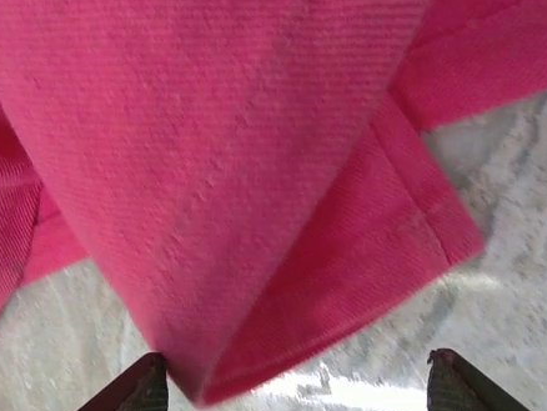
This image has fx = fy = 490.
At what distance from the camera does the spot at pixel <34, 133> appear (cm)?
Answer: 9.4 centimeters.
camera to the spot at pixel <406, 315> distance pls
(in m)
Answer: 0.148 meters.
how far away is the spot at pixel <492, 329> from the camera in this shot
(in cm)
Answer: 13.6 centimeters.
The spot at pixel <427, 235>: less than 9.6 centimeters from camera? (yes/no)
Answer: No.
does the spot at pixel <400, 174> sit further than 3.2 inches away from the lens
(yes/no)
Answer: Yes.
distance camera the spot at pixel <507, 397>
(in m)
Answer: 0.071 meters.
